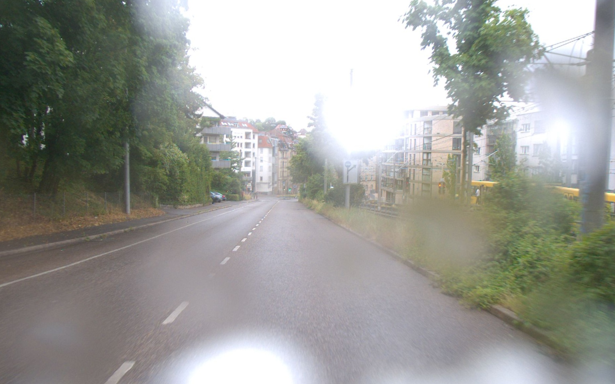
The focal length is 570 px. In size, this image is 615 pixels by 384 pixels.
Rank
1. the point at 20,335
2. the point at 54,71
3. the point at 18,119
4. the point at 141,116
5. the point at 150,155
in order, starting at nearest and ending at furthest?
the point at 20,335, the point at 54,71, the point at 18,119, the point at 141,116, the point at 150,155

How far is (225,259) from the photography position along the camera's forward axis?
1327cm

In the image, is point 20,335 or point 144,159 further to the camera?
point 144,159

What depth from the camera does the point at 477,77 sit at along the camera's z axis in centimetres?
1184

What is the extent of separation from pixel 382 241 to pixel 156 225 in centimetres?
1378

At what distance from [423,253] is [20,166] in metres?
18.9

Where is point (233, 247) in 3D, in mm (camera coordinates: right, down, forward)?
(-2081, 1496, 15909)

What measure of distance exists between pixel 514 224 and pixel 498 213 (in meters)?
0.43

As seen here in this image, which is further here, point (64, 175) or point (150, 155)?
point (150, 155)

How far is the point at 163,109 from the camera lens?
22318mm

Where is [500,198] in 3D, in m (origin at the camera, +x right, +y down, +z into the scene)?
(3.56, 0.12, 10.46)

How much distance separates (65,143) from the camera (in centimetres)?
2241

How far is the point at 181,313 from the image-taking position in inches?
282

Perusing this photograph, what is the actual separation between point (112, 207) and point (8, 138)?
461 inches

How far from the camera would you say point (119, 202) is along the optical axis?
32004mm

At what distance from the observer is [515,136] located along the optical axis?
74.7 metres

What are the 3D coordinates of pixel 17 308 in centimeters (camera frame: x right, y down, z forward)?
(-393, 150, 771)

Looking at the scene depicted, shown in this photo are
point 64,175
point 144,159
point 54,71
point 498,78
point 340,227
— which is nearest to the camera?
point 498,78

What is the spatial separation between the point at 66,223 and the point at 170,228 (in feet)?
13.8

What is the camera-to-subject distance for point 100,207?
89.9ft

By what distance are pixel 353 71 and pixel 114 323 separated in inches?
1219

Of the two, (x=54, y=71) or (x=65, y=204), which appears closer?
(x=54, y=71)

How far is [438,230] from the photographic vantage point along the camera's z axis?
13.9 metres
